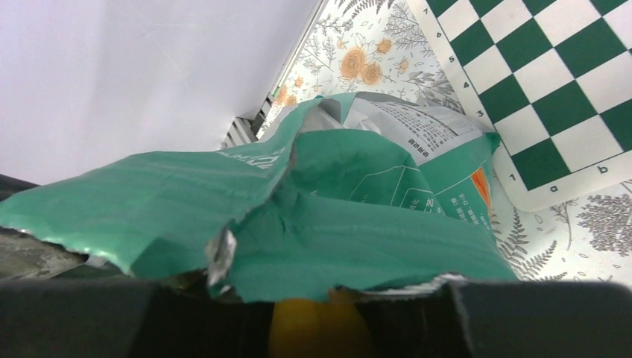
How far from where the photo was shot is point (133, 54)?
0.51 metres

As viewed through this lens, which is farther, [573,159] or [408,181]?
[573,159]

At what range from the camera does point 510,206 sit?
316 mm

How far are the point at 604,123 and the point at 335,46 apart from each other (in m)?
0.35

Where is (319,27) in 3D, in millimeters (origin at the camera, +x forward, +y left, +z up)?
(523, -1, 253)

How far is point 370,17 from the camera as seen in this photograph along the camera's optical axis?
44.8cm

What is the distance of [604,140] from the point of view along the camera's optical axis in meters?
0.27

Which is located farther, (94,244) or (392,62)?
(392,62)

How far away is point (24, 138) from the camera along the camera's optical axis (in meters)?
0.52

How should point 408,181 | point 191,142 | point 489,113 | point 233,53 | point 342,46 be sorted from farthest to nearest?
point 191,142
point 233,53
point 342,46
point 489,113
point 408,181

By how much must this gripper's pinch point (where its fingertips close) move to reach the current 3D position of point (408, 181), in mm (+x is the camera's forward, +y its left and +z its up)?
(13, -46, 19)

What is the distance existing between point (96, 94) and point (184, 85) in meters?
0.14

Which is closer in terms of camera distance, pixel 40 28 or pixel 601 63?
pixel 601 63

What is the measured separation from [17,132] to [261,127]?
392mm

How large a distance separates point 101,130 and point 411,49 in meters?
0.54

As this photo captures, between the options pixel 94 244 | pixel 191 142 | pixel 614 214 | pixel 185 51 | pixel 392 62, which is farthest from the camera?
pixel 191 142

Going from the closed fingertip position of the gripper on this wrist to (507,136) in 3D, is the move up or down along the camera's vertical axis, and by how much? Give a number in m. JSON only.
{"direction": "up", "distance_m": 0.064}

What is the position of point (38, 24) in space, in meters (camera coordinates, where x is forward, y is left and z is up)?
(0.429, 0.377, 0.212)

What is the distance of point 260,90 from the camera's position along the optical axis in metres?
0.67

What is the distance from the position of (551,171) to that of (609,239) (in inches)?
2.73

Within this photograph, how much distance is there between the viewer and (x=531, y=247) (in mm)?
301

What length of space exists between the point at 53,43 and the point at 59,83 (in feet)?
0.20

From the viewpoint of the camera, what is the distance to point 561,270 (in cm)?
28.4

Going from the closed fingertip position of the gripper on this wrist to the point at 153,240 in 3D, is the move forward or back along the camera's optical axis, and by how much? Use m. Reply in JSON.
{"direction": "back", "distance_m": 0.094}

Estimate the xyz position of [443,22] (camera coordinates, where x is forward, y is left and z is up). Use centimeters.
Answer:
(37.0, -14.4, 18.5)

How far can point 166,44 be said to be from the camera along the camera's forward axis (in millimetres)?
523

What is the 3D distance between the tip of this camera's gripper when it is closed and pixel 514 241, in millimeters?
254
